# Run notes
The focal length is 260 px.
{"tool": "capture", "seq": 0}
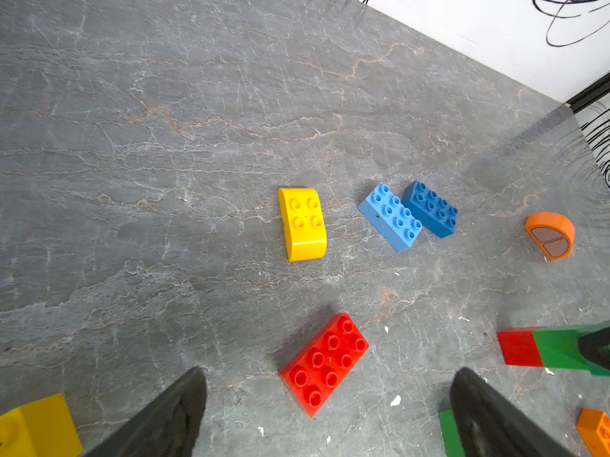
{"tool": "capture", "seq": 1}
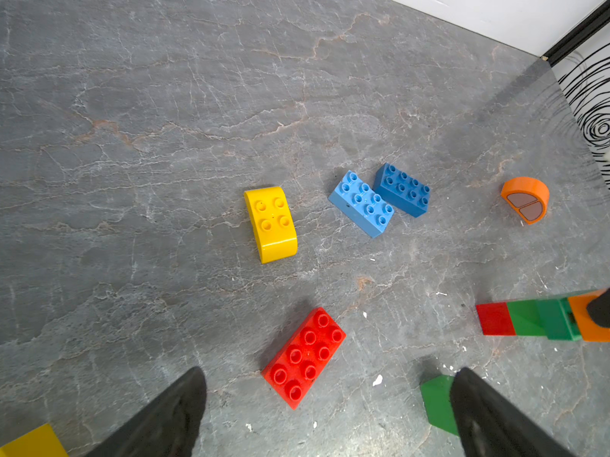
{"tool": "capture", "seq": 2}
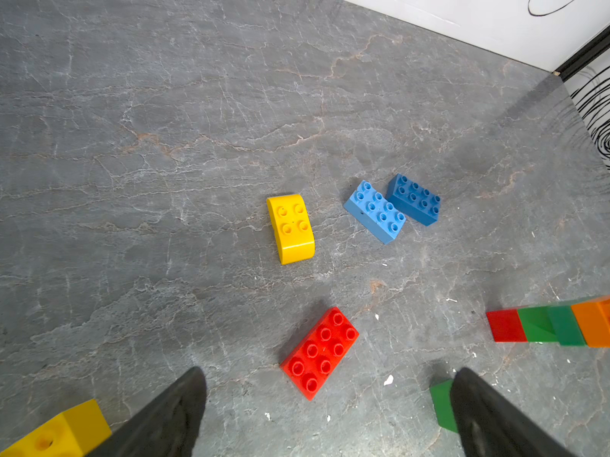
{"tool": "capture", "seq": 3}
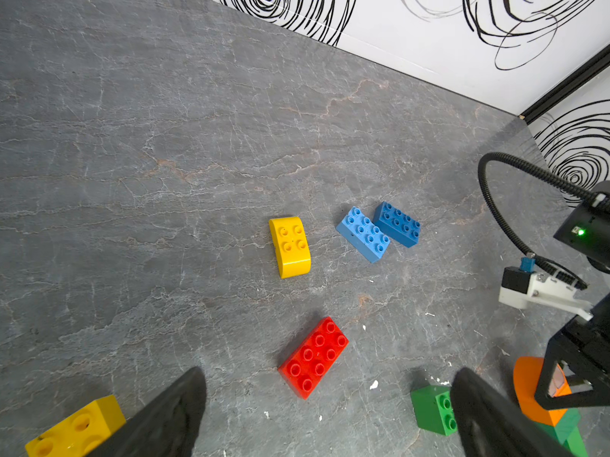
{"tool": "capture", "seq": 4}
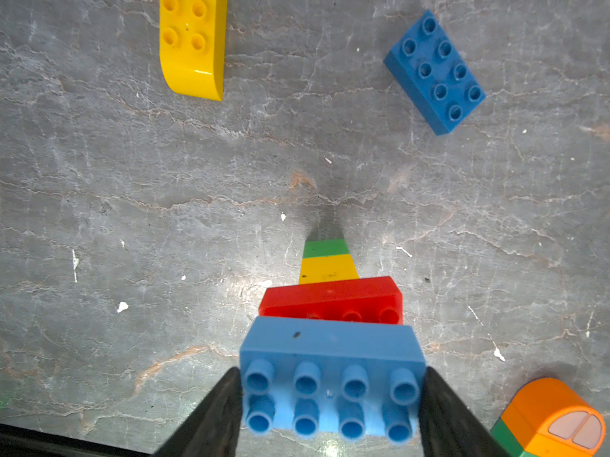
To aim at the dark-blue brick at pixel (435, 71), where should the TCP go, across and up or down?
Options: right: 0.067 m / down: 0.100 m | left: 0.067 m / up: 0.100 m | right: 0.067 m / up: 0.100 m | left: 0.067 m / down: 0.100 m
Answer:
right: 0.067 m / up: 0.100 m
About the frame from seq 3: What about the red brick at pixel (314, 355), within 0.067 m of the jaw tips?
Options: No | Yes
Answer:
No
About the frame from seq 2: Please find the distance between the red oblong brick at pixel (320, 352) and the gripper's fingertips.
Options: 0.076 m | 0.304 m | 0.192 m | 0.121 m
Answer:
0.121 m
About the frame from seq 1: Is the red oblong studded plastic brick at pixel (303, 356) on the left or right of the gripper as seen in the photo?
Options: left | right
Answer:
left
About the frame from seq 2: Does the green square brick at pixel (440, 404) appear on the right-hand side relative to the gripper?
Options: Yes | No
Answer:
Yes
